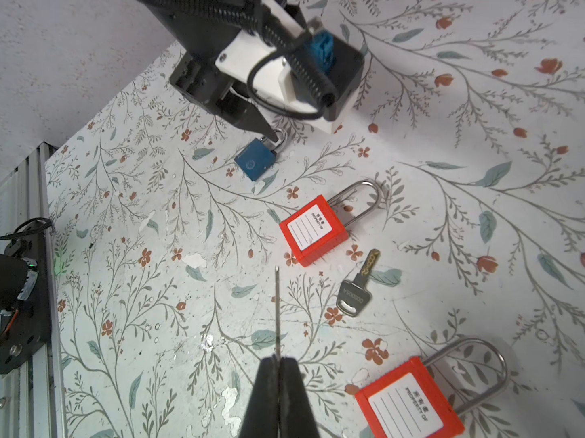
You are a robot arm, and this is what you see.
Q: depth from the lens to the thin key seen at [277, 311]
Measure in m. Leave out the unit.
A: 0.22
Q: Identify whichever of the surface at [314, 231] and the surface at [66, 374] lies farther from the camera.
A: surface at [66, 374]
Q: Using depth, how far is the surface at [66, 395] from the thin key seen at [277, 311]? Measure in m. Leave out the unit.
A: 0.24
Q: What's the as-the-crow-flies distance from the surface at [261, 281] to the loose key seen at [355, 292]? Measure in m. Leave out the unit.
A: 0.08
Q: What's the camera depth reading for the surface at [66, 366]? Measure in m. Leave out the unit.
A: 0.28
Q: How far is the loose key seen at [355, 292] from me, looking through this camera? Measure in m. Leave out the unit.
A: 0.21
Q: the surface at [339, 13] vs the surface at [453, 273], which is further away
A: surface at [339, 13]
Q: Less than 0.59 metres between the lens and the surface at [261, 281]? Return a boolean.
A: True
